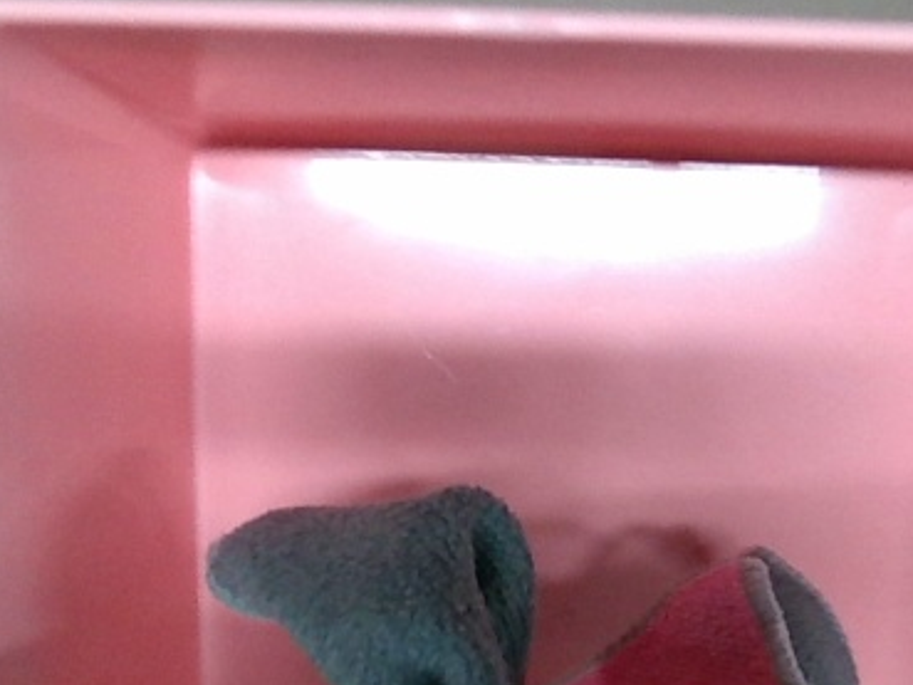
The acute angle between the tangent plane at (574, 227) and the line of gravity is 88 degrees.
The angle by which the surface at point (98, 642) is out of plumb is 4 degrees.
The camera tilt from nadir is 6 degrees.
